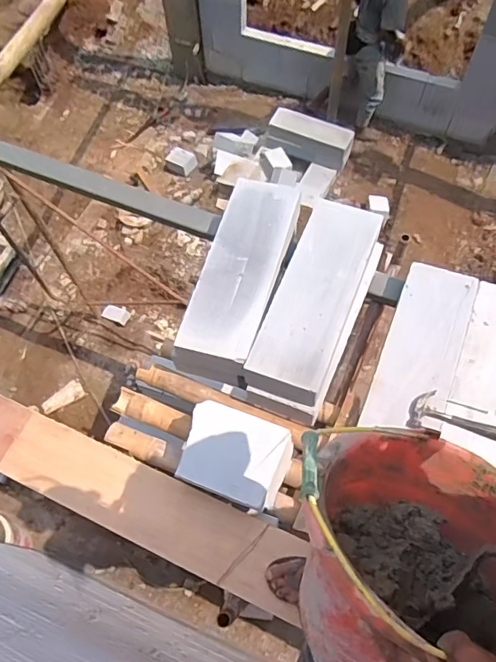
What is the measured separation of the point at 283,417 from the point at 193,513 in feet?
1.162

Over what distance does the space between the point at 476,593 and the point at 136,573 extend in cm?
231.5

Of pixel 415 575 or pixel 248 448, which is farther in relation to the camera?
pixel 248 448

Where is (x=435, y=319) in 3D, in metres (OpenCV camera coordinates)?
(0.491, -0.019, 1.317)

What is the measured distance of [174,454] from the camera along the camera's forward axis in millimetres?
1270

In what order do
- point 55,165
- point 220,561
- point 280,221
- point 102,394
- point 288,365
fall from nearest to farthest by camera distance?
point 220,561 → point 288,365 → point 280,221 → point 55,165 → point 102,394

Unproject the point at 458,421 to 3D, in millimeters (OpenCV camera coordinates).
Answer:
(505, 226, 1174)

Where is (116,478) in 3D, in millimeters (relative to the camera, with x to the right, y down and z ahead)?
(-314, 360, 1151)

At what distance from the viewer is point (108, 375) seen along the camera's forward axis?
2871 mm

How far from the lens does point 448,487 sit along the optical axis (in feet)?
1.849

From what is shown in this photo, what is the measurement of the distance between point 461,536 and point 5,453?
1062 millimetres

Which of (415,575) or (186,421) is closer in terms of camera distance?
(415,575)

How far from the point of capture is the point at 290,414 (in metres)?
1.294

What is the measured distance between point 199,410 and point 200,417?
0.064ft

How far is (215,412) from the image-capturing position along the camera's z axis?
44.11 inches

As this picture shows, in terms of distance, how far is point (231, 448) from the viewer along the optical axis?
42.81 inches

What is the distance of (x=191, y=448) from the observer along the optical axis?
108.4 cm

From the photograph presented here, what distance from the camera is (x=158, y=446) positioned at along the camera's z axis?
1279 millimetres

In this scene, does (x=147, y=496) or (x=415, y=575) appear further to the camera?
(x=147, y=496)

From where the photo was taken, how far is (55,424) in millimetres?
1232

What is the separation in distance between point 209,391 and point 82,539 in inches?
67.33

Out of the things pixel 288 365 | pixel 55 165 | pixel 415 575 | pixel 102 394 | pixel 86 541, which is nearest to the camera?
pixel 415 575

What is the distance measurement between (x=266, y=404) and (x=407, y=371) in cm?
36.8
